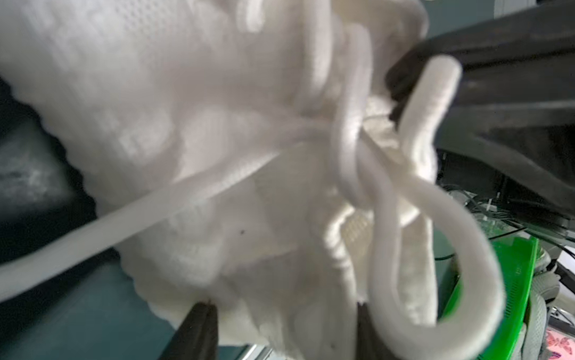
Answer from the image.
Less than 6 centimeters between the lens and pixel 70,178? no
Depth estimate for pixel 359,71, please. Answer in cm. 6.6 centimeters
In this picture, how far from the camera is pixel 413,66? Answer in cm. 7.2 centimeters
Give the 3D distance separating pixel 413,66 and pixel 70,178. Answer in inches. 3.5 inches
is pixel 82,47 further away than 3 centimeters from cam yes
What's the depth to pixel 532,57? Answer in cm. 6.3 centimeters
